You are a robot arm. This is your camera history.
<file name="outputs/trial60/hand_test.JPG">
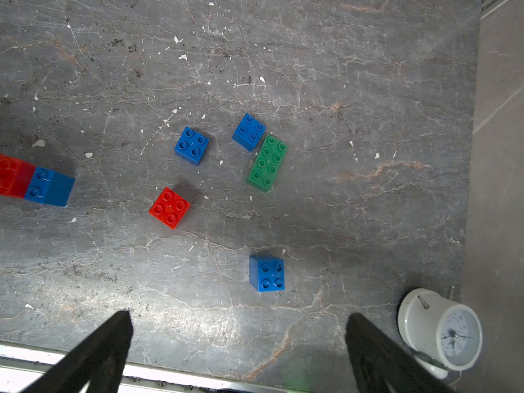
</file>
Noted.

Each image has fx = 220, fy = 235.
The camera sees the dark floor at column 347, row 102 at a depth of 359 mm.
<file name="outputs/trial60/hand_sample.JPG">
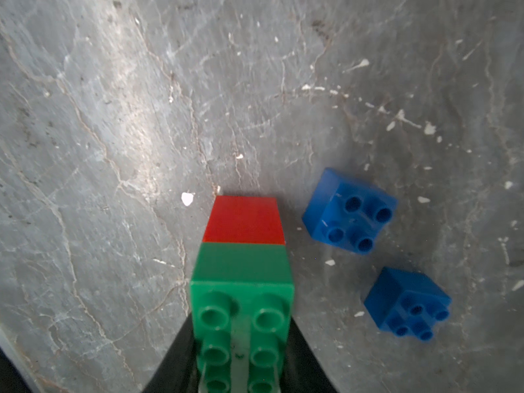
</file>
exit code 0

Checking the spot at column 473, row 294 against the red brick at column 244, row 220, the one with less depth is the red brick at column 244, row 220.
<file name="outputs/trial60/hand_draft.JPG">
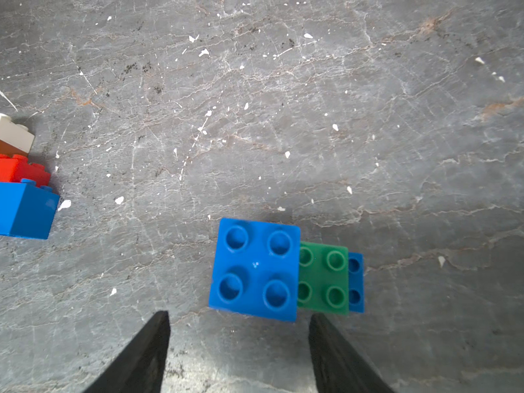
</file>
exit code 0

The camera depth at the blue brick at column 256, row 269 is 80 mm.
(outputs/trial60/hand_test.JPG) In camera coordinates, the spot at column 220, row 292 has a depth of 269 mm.
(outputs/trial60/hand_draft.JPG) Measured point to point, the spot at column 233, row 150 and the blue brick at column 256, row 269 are 139 mm apart.
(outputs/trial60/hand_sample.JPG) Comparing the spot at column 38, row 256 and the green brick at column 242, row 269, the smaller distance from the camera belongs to the green brick at column 242, row 269.
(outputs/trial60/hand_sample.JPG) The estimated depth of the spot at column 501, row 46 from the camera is 109 mm.
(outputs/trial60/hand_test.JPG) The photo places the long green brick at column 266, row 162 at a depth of 287 mm.
